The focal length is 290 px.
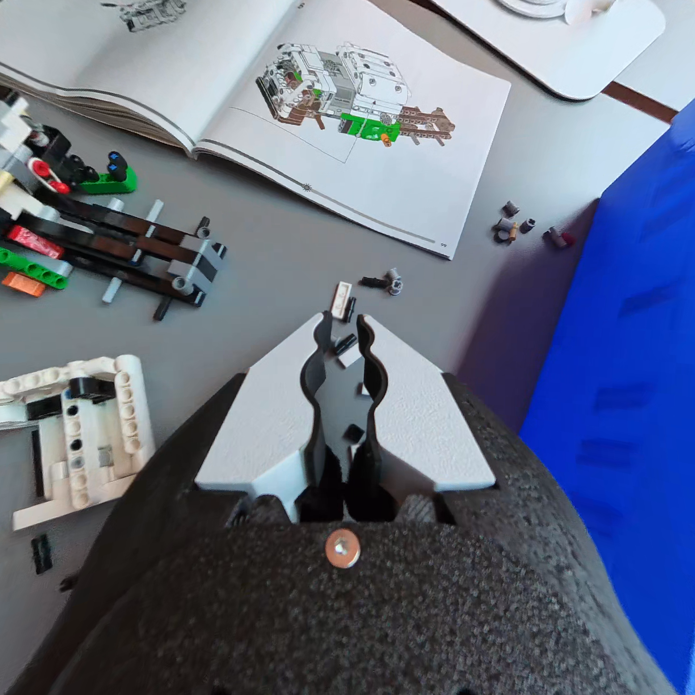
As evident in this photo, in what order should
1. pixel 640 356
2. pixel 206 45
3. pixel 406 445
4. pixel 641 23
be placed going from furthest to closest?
1. pixel 641 23
2. pixel 206 45
3. pixel 640 356
4. pixel 406 445

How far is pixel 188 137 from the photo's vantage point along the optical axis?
0.632ft

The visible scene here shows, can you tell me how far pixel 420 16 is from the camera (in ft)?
0.83

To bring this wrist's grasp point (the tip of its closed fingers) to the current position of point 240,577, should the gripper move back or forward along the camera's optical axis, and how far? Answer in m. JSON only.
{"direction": "back", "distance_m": 0.106}

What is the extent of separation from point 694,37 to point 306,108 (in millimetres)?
378

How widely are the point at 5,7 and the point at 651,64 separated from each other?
0.52 m

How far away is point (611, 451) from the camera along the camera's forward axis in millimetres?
105

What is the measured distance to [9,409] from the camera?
13.7 cm

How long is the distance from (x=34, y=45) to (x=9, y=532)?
0.32m

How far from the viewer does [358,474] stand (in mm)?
154

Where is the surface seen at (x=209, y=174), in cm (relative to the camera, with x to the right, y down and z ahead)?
(-9.5, -11.8, 20.0)

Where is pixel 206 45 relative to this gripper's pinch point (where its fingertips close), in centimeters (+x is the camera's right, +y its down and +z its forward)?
(-9.7, -19.3, 4.9)

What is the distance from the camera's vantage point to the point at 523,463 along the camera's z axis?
2.66 inches

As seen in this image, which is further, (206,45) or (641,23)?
(641,23)

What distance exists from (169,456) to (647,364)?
0.16 metres

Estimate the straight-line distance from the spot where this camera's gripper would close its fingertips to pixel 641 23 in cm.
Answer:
40.1

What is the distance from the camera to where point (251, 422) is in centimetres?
7.8

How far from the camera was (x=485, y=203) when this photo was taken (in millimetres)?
211

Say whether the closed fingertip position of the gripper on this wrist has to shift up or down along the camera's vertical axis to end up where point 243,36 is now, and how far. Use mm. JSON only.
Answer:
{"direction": "up", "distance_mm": 210}

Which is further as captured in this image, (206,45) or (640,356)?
(206,45)

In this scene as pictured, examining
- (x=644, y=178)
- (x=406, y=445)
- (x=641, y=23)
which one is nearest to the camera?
(x=406, y=445)

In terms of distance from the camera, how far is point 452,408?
0.268 ft

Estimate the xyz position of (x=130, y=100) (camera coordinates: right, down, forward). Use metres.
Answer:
(-0.135, -0.154, 0.182)

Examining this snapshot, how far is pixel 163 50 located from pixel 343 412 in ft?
0.88

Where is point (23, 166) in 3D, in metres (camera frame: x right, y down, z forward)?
(-0.160, -0.089, 0.144)

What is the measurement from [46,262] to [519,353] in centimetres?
28.7

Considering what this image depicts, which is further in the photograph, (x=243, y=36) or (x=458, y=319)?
(x=243, y=36)
